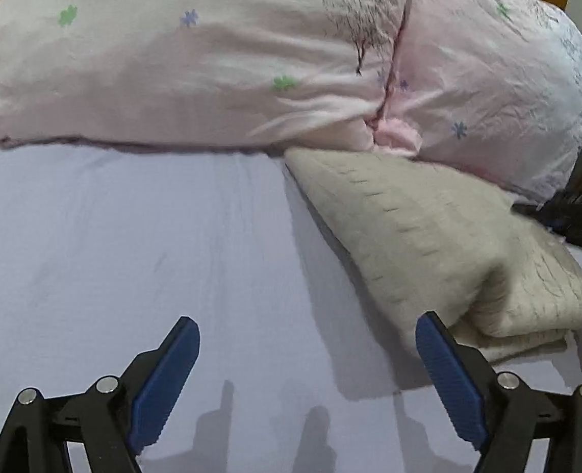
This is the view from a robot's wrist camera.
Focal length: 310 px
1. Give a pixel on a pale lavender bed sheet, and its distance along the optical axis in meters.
(80, 259), 0.187 m
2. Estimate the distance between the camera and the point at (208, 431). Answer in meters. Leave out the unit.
0.132
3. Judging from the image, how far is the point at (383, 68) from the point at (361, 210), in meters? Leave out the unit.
0.222
